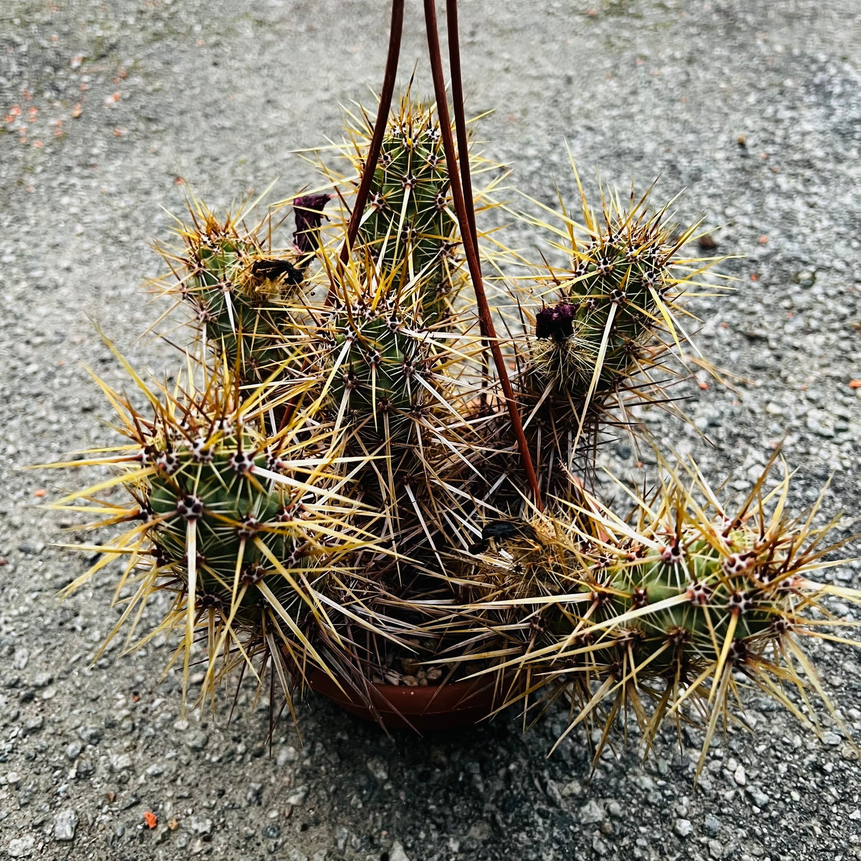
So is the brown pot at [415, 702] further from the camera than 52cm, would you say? yep
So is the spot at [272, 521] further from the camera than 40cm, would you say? yep
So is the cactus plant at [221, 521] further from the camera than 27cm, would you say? yep
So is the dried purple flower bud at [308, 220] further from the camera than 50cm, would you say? yep
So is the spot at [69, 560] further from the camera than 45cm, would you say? yep
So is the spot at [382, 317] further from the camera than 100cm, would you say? nope
